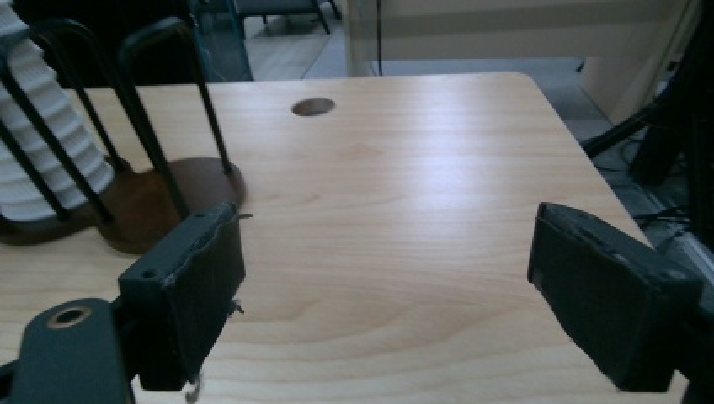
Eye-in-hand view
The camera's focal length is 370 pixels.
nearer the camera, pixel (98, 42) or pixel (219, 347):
pixel (219, 347)
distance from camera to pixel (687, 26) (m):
1.241
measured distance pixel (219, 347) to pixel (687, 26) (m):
1.736
